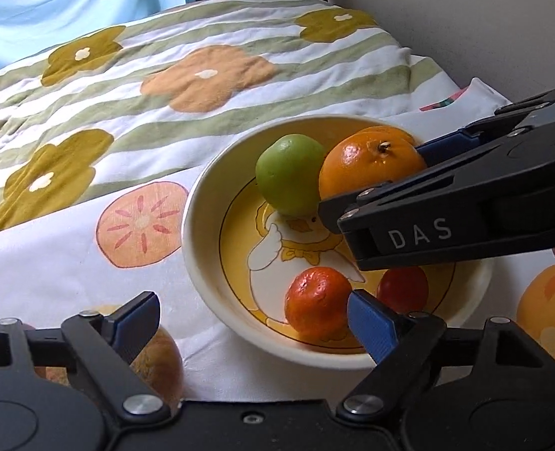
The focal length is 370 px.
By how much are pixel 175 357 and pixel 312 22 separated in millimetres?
954

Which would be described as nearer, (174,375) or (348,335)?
(174,375)

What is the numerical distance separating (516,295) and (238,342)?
7.33 inches

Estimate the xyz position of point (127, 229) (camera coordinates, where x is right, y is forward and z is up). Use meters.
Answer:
(-0.114, 0.268, -0.003)

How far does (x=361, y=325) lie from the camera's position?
12.8 centimetres

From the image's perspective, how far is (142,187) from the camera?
11.84 inches

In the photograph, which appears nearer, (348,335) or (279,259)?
(348,335)

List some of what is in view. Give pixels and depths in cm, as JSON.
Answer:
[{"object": "mandarin", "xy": [318, 311], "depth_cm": 18.4}, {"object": "small red fruit", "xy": [403, 291], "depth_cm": 19.4}, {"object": "bowl", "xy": [205, 266], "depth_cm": 21.5}]

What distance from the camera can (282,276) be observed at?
23.1 cm

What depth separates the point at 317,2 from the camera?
3.385 ft

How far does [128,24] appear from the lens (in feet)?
3.110

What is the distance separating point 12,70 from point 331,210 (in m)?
1.206

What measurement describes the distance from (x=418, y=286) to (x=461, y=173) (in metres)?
0.118

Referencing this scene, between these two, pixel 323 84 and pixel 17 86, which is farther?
pixel 17 86

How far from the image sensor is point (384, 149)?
174mm

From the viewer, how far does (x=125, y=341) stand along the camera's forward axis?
0.364 feet

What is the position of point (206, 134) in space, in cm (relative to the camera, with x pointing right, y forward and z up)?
(-12.1, 61.8, 15.4)

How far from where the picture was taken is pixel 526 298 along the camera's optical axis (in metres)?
0.211
